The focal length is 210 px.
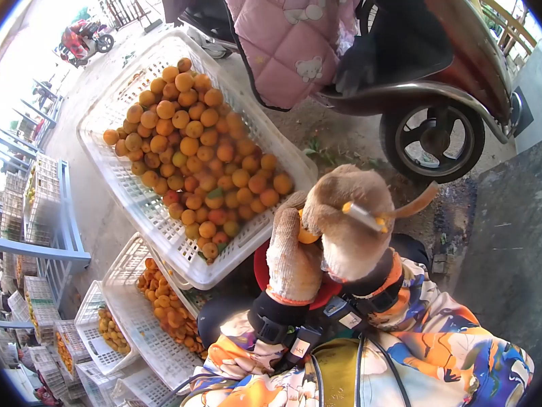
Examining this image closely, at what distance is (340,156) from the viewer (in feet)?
2.722

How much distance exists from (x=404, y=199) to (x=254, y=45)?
0.776 m

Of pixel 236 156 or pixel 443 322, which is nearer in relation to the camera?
pixel 443 322

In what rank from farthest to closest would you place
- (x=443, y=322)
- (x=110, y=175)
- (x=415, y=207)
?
(x=415, y=207)
(x=110, y=175)
(x=443, y=322)

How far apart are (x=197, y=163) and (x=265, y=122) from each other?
0.251m

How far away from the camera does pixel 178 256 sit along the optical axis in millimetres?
433

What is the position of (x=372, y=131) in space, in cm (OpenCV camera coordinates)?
(46.8, -33.0, 83.7)

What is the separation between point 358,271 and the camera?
0.552ft

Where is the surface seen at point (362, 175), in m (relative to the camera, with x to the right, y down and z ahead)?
(0.069, -0.021, 0.145)

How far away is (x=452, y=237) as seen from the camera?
67.8cm

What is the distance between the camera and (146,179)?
516 millimetres

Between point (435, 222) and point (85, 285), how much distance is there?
2.223m

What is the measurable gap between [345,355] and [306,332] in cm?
9.0

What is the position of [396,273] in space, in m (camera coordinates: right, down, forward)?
(0.140, 0.079, 0.192)

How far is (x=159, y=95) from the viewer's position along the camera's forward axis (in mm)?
470

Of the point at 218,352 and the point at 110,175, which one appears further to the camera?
the point at 110,175

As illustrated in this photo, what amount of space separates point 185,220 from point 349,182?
497mm

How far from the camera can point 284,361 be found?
0.872 feet

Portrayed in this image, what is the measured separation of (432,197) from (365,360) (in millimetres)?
831

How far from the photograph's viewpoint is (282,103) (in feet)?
1.712

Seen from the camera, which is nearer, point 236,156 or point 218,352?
point 218,352

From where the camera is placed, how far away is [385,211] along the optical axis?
0.146m

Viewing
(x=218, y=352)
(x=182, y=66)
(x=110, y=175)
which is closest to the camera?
(x=218, y=352)
